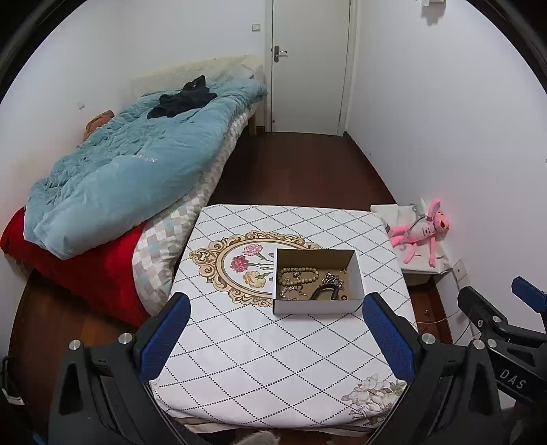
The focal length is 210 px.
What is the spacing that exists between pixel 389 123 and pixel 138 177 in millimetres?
1591

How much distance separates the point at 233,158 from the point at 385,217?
1392 mm

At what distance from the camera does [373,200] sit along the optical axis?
4.718 ft

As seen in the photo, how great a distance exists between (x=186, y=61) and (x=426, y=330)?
2956 millimetres

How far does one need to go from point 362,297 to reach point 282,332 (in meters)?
0.173

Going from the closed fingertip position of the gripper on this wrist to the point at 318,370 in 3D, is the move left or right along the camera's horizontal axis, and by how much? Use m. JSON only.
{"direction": "right", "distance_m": 0.082}

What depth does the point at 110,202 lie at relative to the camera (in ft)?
1.364

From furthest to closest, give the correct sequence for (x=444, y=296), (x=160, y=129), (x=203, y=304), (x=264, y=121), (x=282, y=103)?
(x=264, y=121), (x=282, y=103), (x=160, y=129), (x=444, y=296), (x=203, y=304)

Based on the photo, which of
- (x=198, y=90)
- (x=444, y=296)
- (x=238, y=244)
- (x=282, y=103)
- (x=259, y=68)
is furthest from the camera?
(x=282, y=103)

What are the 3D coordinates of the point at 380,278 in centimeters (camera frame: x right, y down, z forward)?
(26.4, 11.5, 46.9)

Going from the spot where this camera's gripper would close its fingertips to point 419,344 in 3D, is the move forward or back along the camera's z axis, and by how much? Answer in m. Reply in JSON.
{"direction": "back", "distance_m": 0.070}

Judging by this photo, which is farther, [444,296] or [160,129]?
[160,129]

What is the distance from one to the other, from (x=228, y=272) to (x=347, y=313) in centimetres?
28.6

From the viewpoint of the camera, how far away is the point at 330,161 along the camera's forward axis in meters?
1.816

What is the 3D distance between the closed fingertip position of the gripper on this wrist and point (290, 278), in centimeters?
34.8

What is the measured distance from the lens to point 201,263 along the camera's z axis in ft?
1.624

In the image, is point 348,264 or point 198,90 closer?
point 348,264

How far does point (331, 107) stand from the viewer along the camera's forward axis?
2.027m

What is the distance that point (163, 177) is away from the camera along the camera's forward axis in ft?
1.762

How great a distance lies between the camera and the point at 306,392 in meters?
0.298

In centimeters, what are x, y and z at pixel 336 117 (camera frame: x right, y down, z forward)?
(72.2, -133.9, 211.1)

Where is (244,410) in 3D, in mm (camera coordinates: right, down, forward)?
(-53, 317, 271)

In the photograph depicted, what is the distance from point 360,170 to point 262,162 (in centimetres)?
88.5

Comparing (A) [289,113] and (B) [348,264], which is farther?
(A) [289,113]

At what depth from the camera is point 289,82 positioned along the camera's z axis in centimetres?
183.2

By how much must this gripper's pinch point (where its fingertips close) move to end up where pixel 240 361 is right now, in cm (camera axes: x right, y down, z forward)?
(-6.5, 20.9, 21.0)

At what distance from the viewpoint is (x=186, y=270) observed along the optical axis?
47.7cm
